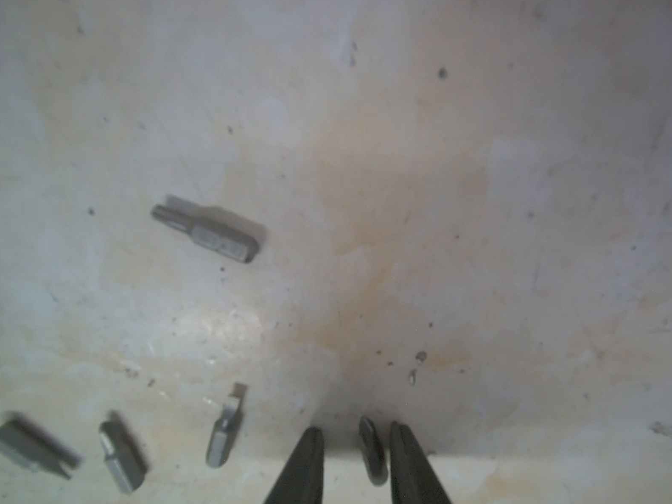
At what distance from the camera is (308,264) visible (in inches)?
3.00

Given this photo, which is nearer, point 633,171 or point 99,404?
point 633,171

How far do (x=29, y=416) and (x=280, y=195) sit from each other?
4.06 inches

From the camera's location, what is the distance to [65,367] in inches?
3.49

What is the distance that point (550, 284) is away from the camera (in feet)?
0.24

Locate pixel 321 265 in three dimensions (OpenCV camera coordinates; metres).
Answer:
(-0.004, 0.004, 0.076)

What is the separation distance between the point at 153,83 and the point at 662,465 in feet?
0.62

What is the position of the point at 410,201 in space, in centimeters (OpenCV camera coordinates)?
(1.9, -1.2, 7.0)

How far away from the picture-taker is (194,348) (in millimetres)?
84

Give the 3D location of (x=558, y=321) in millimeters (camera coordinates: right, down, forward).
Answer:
(65, 19, 77)

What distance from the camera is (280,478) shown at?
69 mm

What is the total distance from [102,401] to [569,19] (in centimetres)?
15.3

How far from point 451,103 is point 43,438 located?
0.495 feet

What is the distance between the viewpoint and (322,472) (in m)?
0.09

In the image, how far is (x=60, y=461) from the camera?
97 mm

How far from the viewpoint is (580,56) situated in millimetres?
60

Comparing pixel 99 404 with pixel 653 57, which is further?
pixel 99 404

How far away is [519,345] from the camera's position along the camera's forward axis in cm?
7.9

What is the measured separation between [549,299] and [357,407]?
6.4 cm

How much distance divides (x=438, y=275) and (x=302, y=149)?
46 mm
